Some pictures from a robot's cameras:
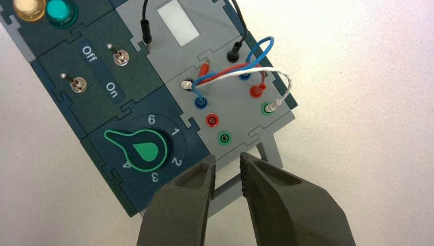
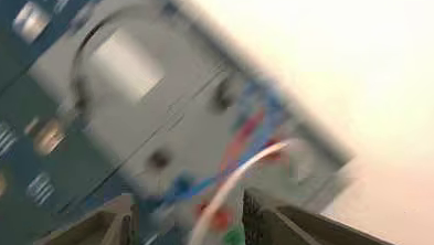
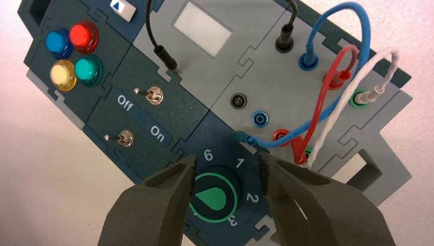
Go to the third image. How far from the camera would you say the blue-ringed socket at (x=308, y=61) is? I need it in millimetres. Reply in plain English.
Along the camera's viewing axis, the blue-ringed socket at (x=308, y=61) is 155 mm out.
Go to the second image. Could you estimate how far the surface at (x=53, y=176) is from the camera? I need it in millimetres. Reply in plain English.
The distance from the camera to the surface at (x=53, y=176) is 308 mm.
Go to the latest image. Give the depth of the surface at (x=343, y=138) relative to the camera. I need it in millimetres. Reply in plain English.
Looking through the camera, the surface at (x=343, y=138) is about 161 mm away.
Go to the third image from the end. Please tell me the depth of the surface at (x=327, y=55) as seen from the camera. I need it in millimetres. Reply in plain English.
The depth at the surface at (x=327, y=55) is 323 mm.
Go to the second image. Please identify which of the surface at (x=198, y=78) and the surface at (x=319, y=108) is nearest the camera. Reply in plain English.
Comparing the surface at (x=198, y=78) with the surface at (x=319, y=108), the nearer to the camera is the surface at (x=198, y=78).
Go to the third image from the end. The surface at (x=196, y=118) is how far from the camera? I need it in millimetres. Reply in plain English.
As far as I can tell, the surface at (x=196, y=118) is 235 mm from the camera.
